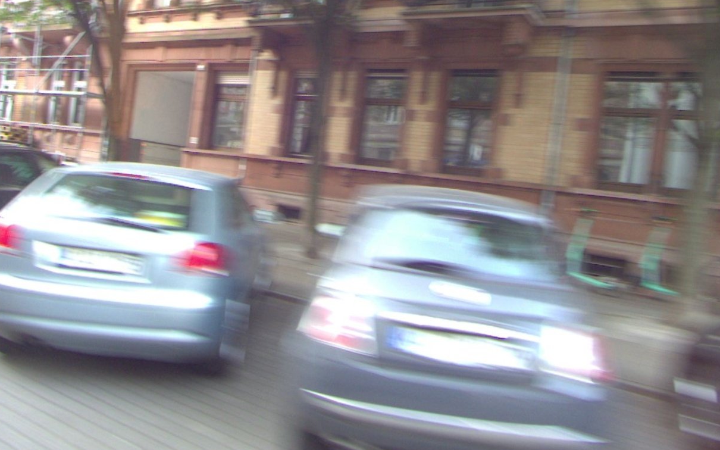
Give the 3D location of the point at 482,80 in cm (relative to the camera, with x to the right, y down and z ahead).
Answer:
(263, -301, 1267)

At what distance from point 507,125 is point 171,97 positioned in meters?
11.7

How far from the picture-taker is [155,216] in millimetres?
3992

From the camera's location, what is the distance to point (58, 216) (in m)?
3.82

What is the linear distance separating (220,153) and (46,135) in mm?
7812

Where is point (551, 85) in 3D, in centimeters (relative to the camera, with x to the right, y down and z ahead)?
(357, -251, 1104)

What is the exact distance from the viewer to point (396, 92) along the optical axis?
15.5 metres

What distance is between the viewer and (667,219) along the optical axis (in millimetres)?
9025

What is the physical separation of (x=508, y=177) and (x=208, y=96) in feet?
27.7

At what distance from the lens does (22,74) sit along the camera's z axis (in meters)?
19.7

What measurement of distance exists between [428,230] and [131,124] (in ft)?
53.3

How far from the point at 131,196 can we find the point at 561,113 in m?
8.64

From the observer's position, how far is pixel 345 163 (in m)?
13.1

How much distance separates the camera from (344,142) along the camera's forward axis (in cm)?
1323

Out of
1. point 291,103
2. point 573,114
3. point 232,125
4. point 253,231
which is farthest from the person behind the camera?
point 232,125

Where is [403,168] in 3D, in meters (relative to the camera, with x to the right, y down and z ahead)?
(0.92, -1.16, 12.51)

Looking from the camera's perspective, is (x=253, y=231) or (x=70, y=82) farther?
(x=70, y=82)

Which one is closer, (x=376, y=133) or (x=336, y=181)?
(x=336, y=181)

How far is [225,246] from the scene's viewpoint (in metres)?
3.92

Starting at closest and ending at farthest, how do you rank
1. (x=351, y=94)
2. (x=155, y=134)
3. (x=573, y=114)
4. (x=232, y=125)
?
(x=573, y=114) → (x=351, y=94) → (x=232, y=125) → (x=155, y=134)

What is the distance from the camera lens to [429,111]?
12.2m

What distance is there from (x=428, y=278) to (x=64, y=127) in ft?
61.2

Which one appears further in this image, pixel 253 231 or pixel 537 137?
pixel 537 137
